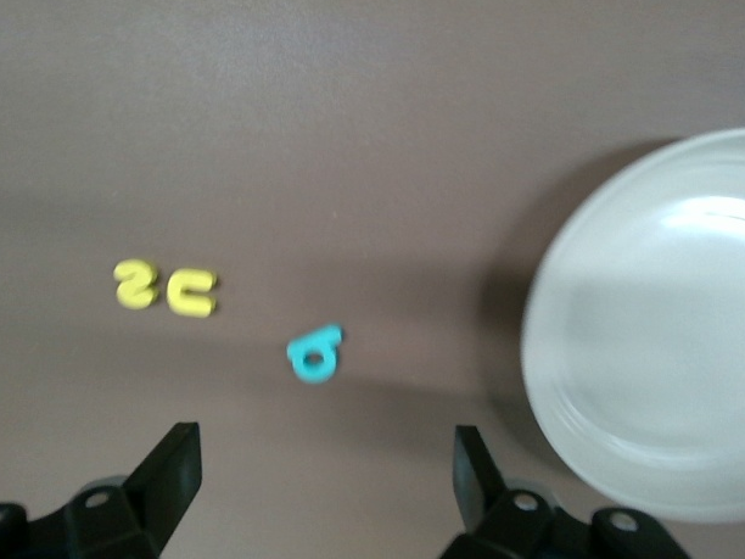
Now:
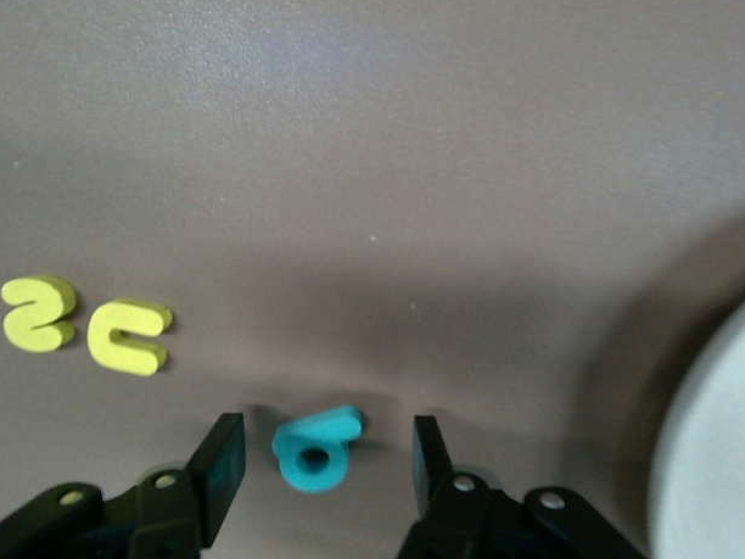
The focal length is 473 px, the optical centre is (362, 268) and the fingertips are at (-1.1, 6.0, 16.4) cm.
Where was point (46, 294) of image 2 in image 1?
[140, 270]
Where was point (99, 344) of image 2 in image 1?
[174, 299]
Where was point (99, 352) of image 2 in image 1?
[174, 304]
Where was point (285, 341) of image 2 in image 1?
[288, 287]
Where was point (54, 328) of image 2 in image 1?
[146, 292]
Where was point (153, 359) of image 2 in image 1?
[208, 306]
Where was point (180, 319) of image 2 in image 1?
[221, 279]
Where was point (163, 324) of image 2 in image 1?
[211, 283]
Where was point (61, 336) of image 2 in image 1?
[151, 297]
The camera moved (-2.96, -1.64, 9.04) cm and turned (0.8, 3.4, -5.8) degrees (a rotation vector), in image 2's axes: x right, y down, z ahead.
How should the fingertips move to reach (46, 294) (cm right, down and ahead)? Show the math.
Match in image 1: (140, 270)
Lens distortion: small
With the camera's turn undone = (140, 270) rotated by (-0.8, -3.4, 5.8) degrees = (105, 252)
Disparity in x = 105 − 46 = 59 px
Pixels from centre = 105 − 362 = -257 px
Depth = (focal length × move right − pixels from centre × move ahead) ÷ disparity = (473 × (-2.96) − (-257) × 9.04) ÷ 59 = (-1400.08 − (-2323.28)) ÷ 59 = 923.2 ÷ 59 = 15.6 cm
Right of the camera = (x − centre x) × depth ÷ focal length = (46 − 362) × 15.6 ÷ 473 = -10.4 cm
Down from the camera = (y − centre y) × depth ÷ focal length = (294 − 268) × 15.6 ÷ 473 = 0.9 cm
Offset = (right, down, depth) − fingertips = (-10.4, 0.9, 15.6) − (-1.1, 6.0, 16.4) = (-9.3, -5.1, -0.8) cm
Between the fingers? no
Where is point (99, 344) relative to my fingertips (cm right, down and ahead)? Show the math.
Match in image 1: (174, 299)
Lens distortion: small
With the camera's turn undone = (174, 299) rotated by (-0.8, -3.4, 5.8) degrees = (138, 285)
Disparity in y = 285 − 344 = -59 px
Pixels from centre = 285 − 268 = 17 px
Depth = (focal length × move down − pixels from centre × move ahead) ÷ disparity = (473 × (-1.64) − 17 × 9.04) ÷ (-59) = (-775.72 − 153.68) ÷ (-59) = -929.4 ÷ (-59) = 15.8 cm
Right of the camera = (x − centre x) × depth ÷ focal length = (99 − 362) × 15.8 ÷ 473 = -8.8 cm
Down from the camera = (y − centre y) × depth ÷ focal length = (344 − 268) × 15.8 ÷ 473 = 2.5 cm
Offset = (right, down, depth) − fingertips = (-8.8, 2.5, 15.8) − (-1.1, 6.0, 16.4) = (-7.7, -3.5, -0.6) cm
Between the fingers? no
